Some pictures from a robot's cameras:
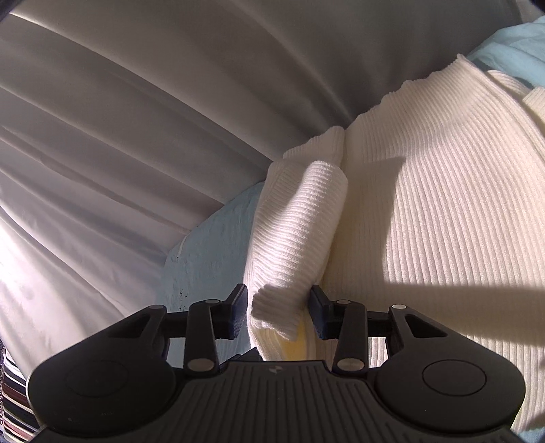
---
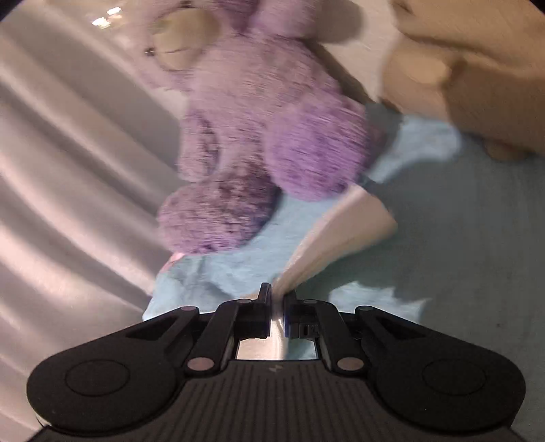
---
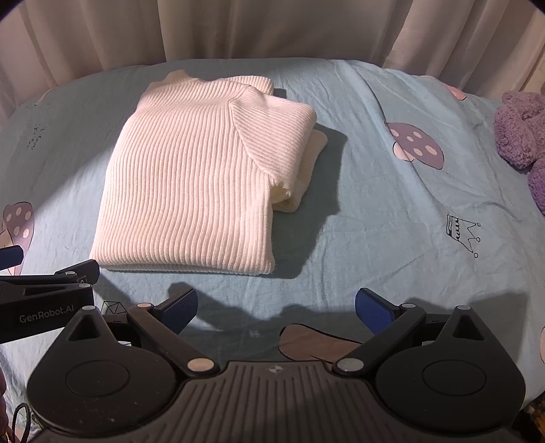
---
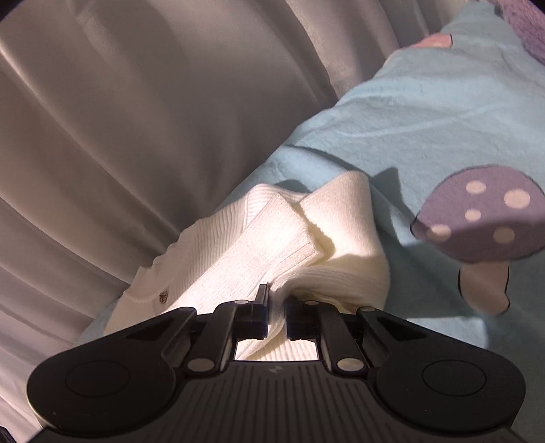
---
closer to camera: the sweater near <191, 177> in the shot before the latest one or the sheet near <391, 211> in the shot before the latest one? the sweater
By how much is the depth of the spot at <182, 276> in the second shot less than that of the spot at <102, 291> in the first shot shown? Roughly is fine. 39 centimetres
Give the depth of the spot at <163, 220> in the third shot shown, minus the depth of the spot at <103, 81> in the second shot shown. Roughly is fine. -15 centimetres
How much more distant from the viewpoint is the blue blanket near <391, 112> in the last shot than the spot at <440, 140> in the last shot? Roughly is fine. 4 centimetres
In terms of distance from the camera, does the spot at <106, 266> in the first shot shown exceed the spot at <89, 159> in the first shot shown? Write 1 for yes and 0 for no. 1
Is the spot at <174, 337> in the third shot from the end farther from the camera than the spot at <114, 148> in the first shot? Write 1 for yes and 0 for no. 0
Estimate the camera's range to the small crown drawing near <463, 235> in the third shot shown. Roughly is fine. 23 centimetres
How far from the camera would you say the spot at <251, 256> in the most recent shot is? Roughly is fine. 17 centimetres
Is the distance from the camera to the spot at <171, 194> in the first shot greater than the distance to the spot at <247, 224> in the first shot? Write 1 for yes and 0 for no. 1
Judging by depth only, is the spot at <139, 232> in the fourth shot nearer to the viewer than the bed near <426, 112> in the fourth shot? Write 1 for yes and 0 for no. 0
